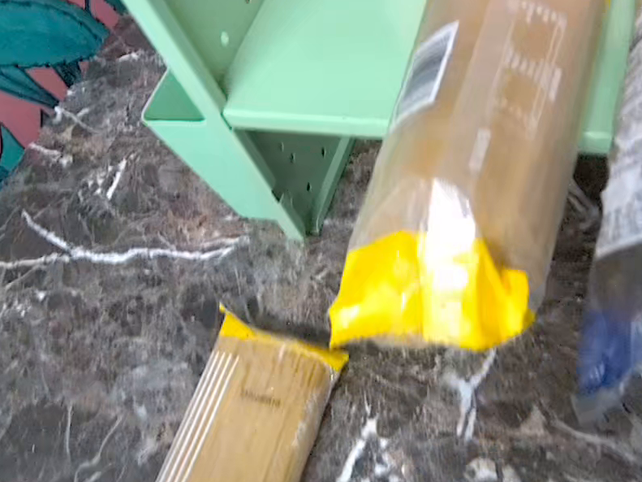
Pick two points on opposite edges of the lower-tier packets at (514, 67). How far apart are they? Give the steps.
Real size ≈ 6.6 cm
Endpoints: (416, 39), (588, 89)
Size in pixels = √((588 − 416)² + (89 − 39)²) = 179 px
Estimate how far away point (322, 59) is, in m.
0.273
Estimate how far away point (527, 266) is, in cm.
17.3
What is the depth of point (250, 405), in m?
0.308
